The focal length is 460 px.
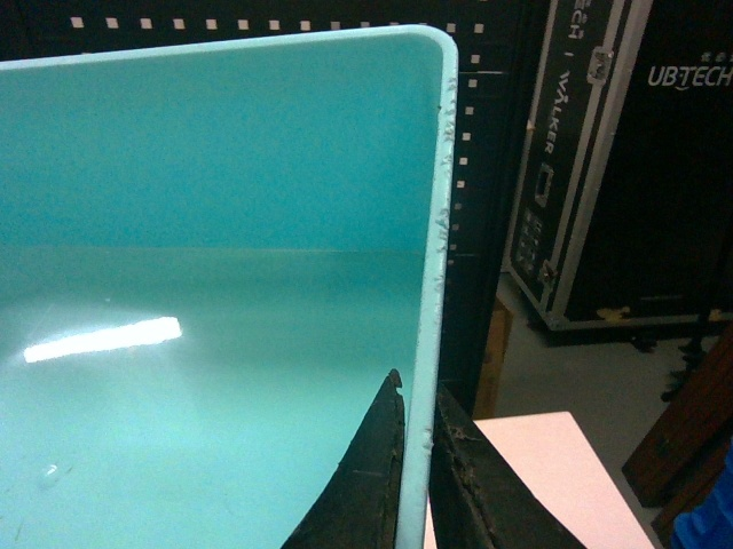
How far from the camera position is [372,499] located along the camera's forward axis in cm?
6.6

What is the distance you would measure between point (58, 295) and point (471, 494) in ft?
0.709

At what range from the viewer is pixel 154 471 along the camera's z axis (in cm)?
16.8

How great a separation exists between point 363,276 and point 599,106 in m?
1.693

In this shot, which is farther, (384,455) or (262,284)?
(262,284)

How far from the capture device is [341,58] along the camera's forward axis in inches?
4.37

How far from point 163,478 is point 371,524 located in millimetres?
135

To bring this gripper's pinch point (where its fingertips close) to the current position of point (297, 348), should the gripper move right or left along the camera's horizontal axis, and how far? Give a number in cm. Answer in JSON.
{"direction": "left", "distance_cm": 4.0}

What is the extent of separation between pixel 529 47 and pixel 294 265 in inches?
22.30

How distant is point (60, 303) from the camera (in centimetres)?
20.8

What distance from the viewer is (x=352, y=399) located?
167 mm

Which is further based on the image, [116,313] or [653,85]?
[653,85]

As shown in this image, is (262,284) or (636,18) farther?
(636,18)

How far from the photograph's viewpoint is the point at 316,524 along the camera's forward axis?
62 millimetres

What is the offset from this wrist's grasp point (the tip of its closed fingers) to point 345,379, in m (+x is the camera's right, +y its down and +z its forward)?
(-0.020, 0.013, 0.073)

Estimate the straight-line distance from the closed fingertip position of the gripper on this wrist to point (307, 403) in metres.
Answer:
0.081

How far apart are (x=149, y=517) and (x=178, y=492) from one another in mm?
11

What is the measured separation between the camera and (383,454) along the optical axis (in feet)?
0.244

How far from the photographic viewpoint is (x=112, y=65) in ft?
0.416

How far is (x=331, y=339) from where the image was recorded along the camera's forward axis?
18.4 cm

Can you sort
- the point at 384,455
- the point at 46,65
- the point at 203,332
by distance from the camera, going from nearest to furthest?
1. the point at 384,455
2. the point at 46,65
3. the point at 203,332

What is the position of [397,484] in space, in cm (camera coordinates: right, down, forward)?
(0.4, 3.1, 7.1)

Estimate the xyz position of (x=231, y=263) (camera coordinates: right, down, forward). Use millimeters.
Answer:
(-65, -9, 209)

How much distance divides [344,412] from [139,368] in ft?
0.297

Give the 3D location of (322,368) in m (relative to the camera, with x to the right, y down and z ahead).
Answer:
(-0.020, 0.033, 0.180)

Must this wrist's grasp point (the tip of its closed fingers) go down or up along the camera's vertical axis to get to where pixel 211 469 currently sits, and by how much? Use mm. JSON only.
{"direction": "down", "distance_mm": 45}

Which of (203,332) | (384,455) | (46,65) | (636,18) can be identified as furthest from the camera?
(636,18)
